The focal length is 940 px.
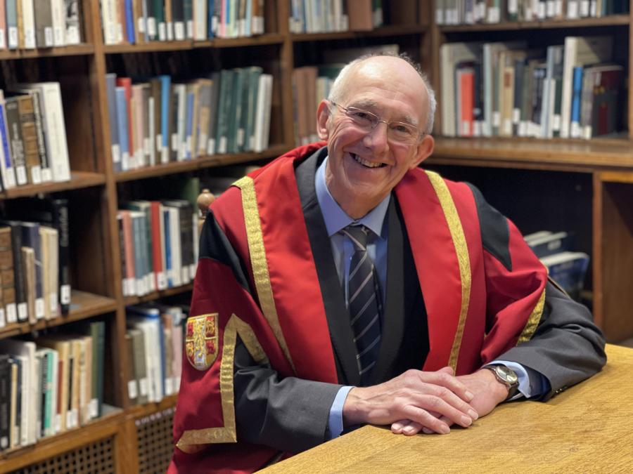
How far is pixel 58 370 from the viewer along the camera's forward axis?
294 centimetres

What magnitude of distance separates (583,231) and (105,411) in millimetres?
2003

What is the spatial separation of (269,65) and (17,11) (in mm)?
1047

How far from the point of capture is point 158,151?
125 inches

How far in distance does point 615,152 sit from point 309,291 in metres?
1.69

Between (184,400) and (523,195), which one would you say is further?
(523,195)

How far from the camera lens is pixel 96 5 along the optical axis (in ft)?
9.43

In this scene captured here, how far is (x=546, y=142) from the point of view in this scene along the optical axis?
3559mm

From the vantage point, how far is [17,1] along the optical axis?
2.71 metres

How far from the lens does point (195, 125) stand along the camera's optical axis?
327 cm

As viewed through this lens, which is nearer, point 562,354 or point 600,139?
point 562,354

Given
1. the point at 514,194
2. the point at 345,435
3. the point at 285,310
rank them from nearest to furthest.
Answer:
the point at 345,435 → the point at 285,310 → the point at 514,194

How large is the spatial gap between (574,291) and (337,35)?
4.37 feet

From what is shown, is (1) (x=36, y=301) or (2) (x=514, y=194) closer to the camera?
(1) (x=36, y=301)

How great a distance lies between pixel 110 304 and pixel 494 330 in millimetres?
1529

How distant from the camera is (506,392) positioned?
5.49 ft

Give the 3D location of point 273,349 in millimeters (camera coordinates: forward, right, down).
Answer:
(1822, -83, 219)

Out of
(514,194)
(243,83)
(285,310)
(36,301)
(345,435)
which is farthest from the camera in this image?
(514,194)

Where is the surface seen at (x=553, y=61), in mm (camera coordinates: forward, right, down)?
(3531, 896, -664)

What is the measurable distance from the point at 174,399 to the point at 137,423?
15 centimetres

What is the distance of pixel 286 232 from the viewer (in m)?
1.89

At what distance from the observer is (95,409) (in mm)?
3062

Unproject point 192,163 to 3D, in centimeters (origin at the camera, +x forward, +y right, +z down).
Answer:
(325, -43, -25)
